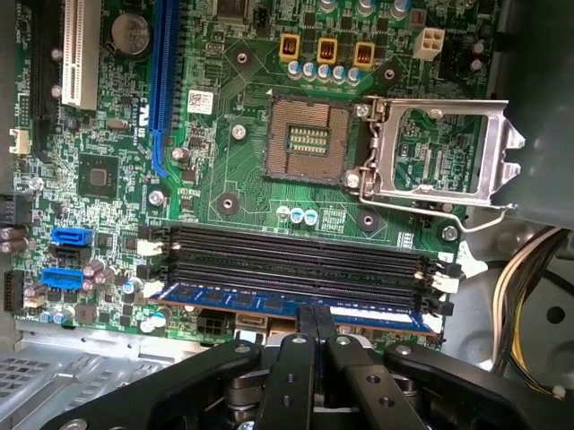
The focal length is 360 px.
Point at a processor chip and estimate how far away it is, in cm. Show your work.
Pixel: (308, 134)
Endpoints: (303, 181), (312, 101)
Size in the image = sqrt((312 - 303)^2 + (181 - 101)^2) = 81 px
Physical size: about 4.0 cm
Depth = focal length * physical size / size in the image = 360 * 4.0 / 81 = 17.8 cm
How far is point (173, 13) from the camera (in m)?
0.171
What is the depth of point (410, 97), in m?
0.177
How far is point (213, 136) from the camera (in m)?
0.184
